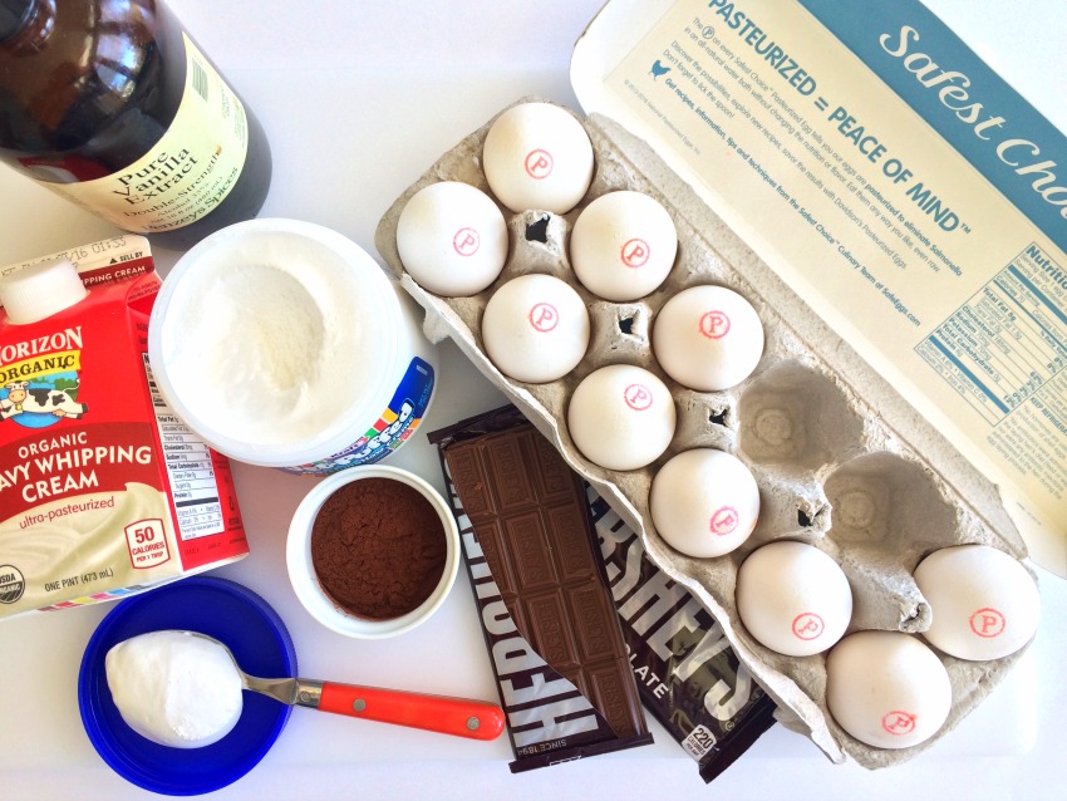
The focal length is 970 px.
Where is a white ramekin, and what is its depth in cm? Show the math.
Location: (311, 580)
Edges: (289, 579), (458, 530)
Apparent size = √((458 − 289)² + (579 − 530)²) = 176 px
Physical size ≈ 7.2 cm
Distance from the camera = focal length × physical size ÷ apparent size = 970 × 7.2 ÷ 176 = 39.7 cm
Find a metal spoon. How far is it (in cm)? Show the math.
Location: (378, 702)
Edges: (180, 632), (501, 727)
Apparent size = √((501 − 180)² + (727 − 632)²) = 335 px
Physical size ≈ 14.0 cm
Distance from the camera = focal length × physical size ÷ apparent size = 970 × 14.0 ÷ 335 = 40.5 cm
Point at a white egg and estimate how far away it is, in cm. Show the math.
Location: (978, 602)
Edges: (923, 560), (1028, 640)
Apparent size = √((1028 − 923)² + (640 − 560)²) = 132 px
Physical size ≈ 5.0 cm
Distance from the camera = focal length × physical size ÷ apparent size = 970 × 5.0 ÷ 132 = 36.7 cm
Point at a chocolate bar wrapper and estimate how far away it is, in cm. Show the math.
Location: (540, 594)
Edges: (487, 416), (590, 755)
Apparent size = √((590 − 487)² + (755 − 416)²) = 354 px
Physical size ≈ 14.6 cm
Distance from the camera = focal length × physical size ÷ apparent size = 970 × 14.6 ÷ 354 = 40.0 cm
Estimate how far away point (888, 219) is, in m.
0.401
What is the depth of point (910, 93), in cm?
39.1
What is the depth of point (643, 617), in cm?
40.6
